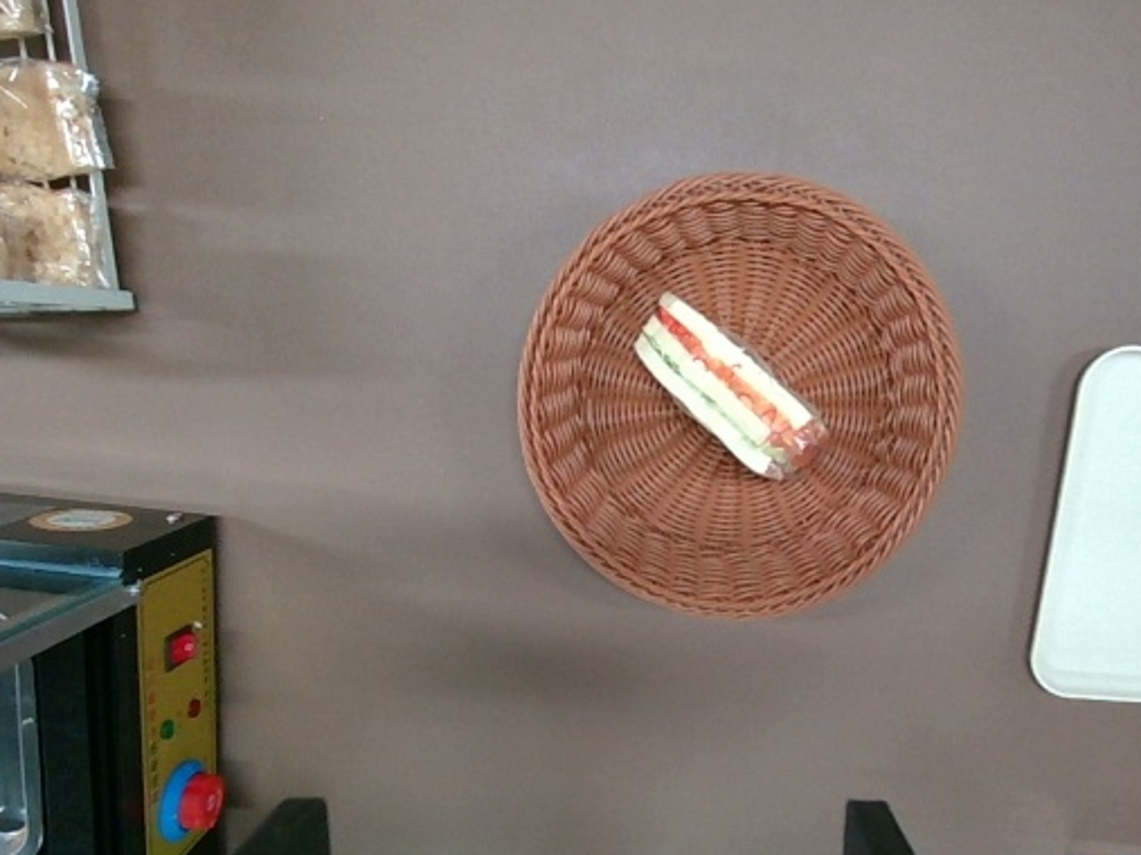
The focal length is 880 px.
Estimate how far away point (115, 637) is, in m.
0.547
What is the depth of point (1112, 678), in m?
0.669
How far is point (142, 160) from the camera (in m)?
0.605
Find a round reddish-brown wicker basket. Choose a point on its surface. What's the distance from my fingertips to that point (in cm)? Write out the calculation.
Where the fingertips would meet: pixel (593, 813), depth ≈ 16.3 cm
Round reddish-brown wicker basket: pixel (795, 268), depth ≈ 59.7 cm
Ahead = object depth - fingertip depth = 59.7 - 16.3 = 43.4 cm
Right of the fingertips ≈ 10.6 cm
Down from the fingertips ≈ -23.4 cm
Total distance = √(ahead² + right² + down²) = √(43.4² + 10.6² + (-23.4)²) = 50.4 cm
